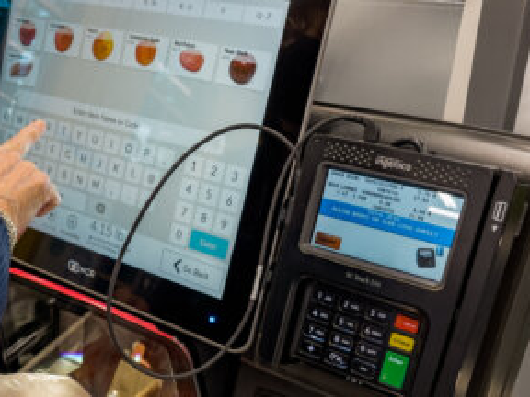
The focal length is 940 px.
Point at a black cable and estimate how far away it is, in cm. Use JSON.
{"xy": [265, 236], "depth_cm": 69.3}
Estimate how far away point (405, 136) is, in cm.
64.9
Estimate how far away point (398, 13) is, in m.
0.82
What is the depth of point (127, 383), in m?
0.88
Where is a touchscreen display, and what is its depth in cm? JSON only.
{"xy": [389, 223], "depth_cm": 62.9}
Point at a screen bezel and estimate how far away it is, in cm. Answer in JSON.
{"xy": [367, 263], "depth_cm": 63.7}
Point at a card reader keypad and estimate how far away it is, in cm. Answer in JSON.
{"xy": [359, 339], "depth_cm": 64.8}
